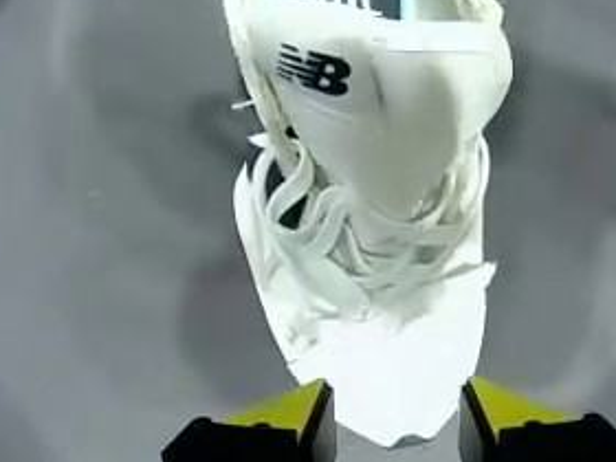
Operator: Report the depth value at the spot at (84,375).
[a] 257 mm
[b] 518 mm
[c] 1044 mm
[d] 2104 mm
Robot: [a] 257 mm
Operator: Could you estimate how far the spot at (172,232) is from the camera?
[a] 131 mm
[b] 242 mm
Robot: [b] 242 mm
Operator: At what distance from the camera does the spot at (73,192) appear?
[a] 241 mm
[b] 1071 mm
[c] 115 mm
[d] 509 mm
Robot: [a] 241 mm
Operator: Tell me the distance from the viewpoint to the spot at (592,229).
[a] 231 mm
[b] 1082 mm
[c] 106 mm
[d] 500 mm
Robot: [a] 231 mm
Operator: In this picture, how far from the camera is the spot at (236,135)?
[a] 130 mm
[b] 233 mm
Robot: [b] 233 mm
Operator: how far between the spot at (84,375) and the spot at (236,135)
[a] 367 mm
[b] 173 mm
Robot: [b] 173 mm
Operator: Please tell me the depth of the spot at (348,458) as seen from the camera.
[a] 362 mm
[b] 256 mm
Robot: [b] 256 mm
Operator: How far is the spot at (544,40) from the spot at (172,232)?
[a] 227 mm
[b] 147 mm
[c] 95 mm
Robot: [a] 227 mm
